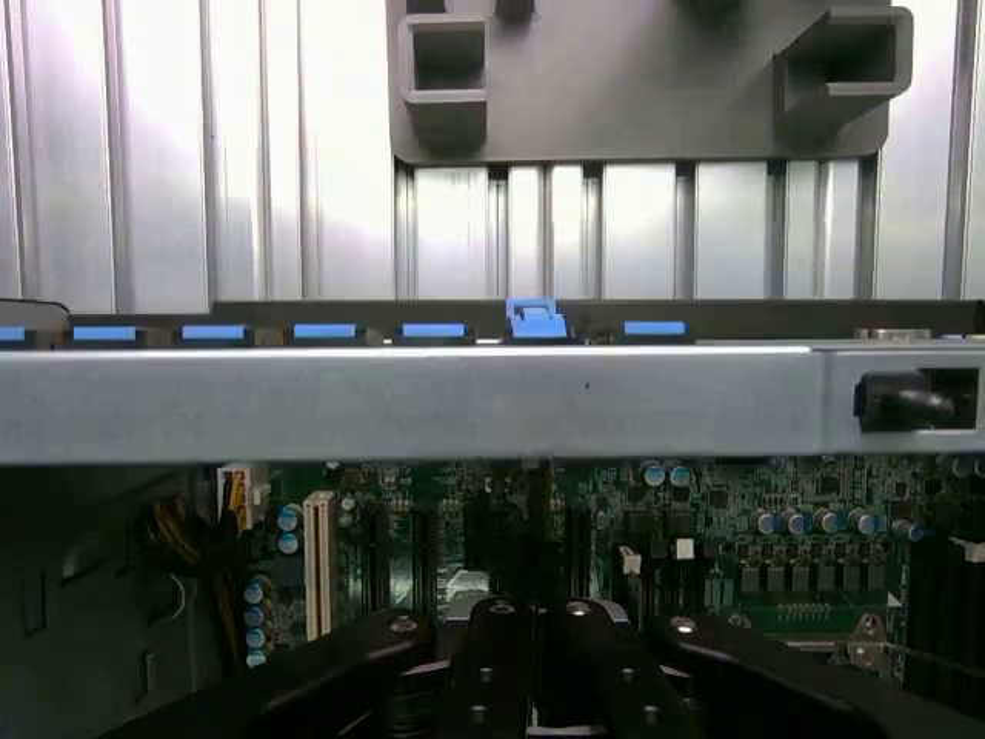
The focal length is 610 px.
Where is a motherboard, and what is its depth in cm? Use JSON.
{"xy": [788, 547], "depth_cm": 24.6}
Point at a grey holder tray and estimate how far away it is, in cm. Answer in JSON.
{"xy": [497, 80], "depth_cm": 25.0}
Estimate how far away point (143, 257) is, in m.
0.254
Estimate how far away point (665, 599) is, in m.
0.246
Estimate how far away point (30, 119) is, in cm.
24.9
